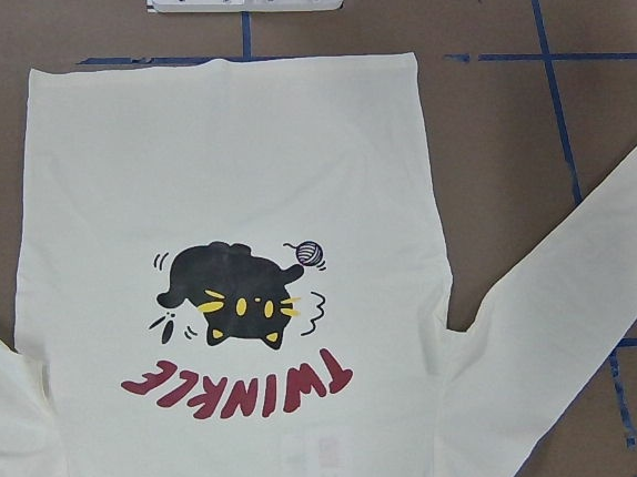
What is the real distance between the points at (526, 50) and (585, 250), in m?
0.296
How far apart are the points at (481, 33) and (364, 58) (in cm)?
16.5
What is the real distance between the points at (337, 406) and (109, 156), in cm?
40.4
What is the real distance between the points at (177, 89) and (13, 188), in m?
0.232
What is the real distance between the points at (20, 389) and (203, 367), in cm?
18.9
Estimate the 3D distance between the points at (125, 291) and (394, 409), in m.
0.321
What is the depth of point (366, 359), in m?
0.832
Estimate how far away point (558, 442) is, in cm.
81.0
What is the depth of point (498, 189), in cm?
93.2
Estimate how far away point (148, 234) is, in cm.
88.1
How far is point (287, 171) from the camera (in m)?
0.926
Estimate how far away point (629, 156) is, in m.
0.958
